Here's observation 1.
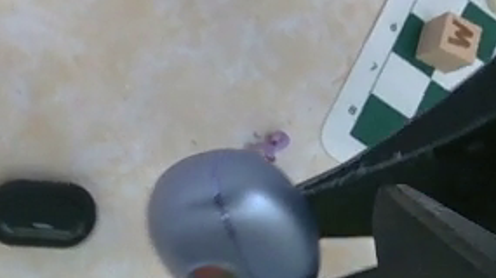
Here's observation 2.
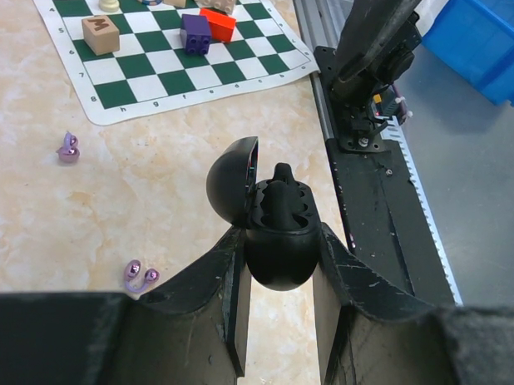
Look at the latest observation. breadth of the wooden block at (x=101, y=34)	40 mm.
